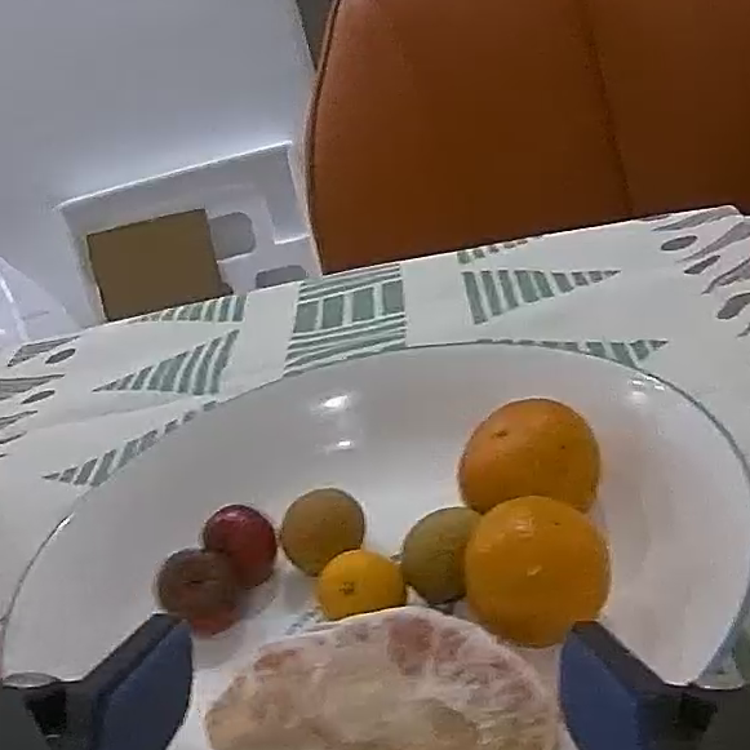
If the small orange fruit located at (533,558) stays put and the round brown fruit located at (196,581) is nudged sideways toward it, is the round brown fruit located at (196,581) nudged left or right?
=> right
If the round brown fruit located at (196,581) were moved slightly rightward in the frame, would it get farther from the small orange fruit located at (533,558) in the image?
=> no
